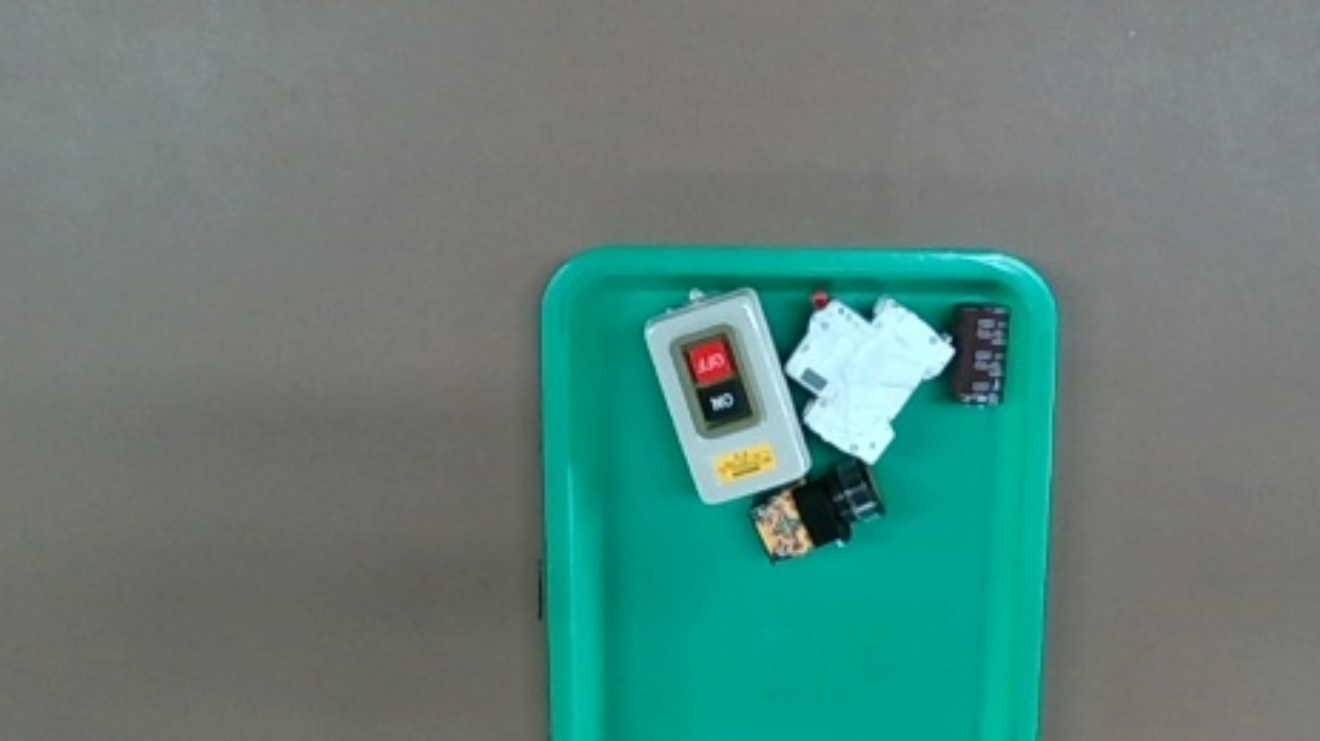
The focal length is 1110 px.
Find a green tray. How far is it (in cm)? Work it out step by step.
Pixel: (842, 696)
Opposite edges: (545, 546), (1043, 554)
Span in pixels = √((1043 − 545)² + (554 − 546)²) = 498 px
Real span ≈ 26.4 cm
Distance = focal length × real span / span in pixels = 1110 × 26.4 / 498 = 58.8 cm
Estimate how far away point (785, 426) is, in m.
0.55
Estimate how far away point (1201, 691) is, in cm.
61.7
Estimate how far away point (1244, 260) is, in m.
0.58
